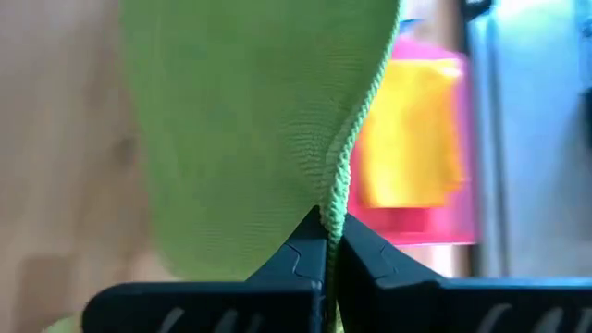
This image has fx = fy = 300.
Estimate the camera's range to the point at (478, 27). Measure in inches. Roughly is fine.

21 inches.

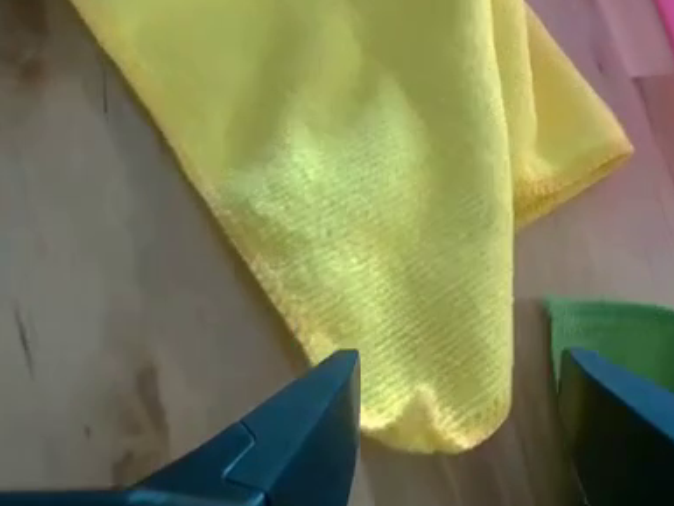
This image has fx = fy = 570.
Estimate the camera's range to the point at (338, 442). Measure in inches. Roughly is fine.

3 inches.

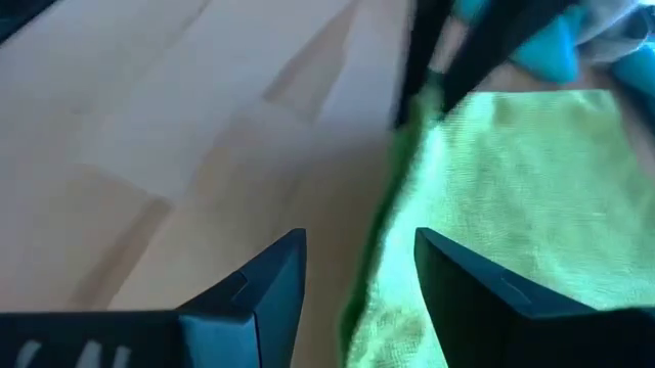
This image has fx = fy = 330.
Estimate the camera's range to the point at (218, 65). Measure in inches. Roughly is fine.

7 inches.

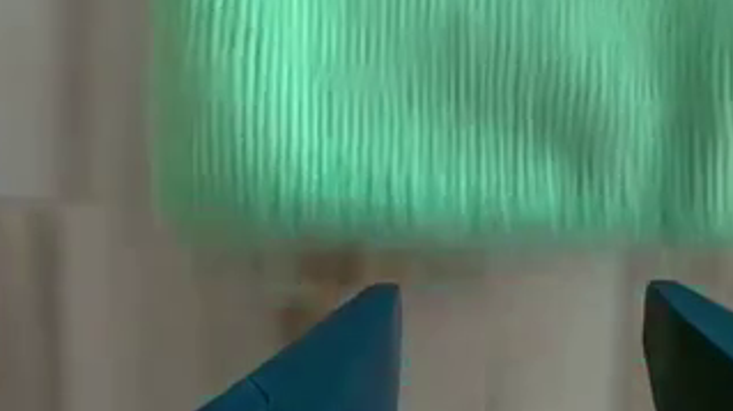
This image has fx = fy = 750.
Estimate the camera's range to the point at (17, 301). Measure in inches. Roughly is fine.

5 inches.

